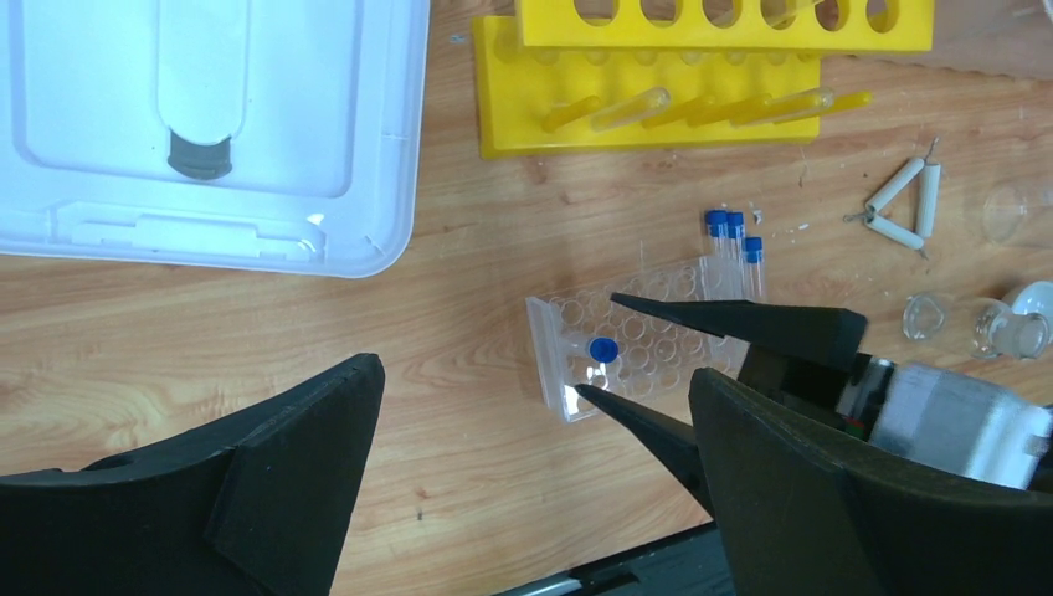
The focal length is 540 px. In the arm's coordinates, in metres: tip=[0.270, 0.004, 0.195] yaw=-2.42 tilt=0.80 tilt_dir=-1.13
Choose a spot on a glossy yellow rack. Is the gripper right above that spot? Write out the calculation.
Glossy yellow rack: at (889, 31)
Going straight down, the gripper lands at: (453, 299)
Offset right in the picture ≈ 0.214 m
Offset up in the picture ≈ 0.148 m
Picture right, in the arm's axes = (cos(yaw), sin(yaw)) = (cos(-2.42), sin(-2.42)) = (-0.751, -0.661)
Picture up, in the arm's axes = (-sin(yaw), cos(yaw)) = (0.661, -0.751)
Move = offset right × picture right + offset up × picture up = 0.214 × (-0.751, -0.661) + 0.148 × (0.661, -0.751) = (-0.063, -0.253) m
Goal = tip + move = (0.270, 0.004) + (-0.063, -0.253) = (0.207, -0.249) m
Length of the move = √((-0.063)² + (-0.253)²) = 0.261 m
Lined up (within 0.02 m)? 0.261 ≥ 0.02, so no
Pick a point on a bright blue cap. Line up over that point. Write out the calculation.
Bright blue cap: at (605, 342)
Going straight down, the gripper lands at: (453, 299)
Offset right in the picture ≈ 0.090 m
Offset up in the picture ≈ -0.025 m
Picture right, in the arm's axes = (cos(yaw), sin(yaw)) = (cos(-2.42), sin(-2.42)) = (-0.751, -0.661)
Picture up, in the arm's axes = (-sin(yaw), cos(yaw)) = (0.661, -0.751)
Move = offset right × picture right + offset up × picture up = 0.090 × (-0.751, -0.661) + (-0.025) × (0.661, -0.751) = (-0.084, -0.041) m
Goal = tip + move = (0.270, 0.004) + (-0.084, -0.041) = (0.186, -0.037) m
Length of the move = √((-0.084)² + (-0.041)²) = 0.093 m
Already lined up (within 0.02 m)? 0.093 ≥ 0.02, so no
